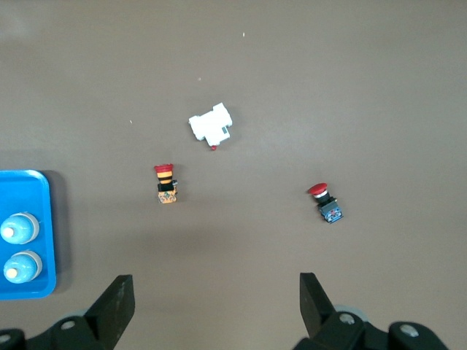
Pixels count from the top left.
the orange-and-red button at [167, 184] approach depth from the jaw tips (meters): 0.405
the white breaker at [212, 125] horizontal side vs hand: left
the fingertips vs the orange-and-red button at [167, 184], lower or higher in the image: lower
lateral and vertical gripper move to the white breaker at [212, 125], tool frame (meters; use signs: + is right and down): (-0.029, -0.112)
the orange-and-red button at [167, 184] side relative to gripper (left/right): left
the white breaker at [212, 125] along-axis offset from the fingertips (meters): 0.401
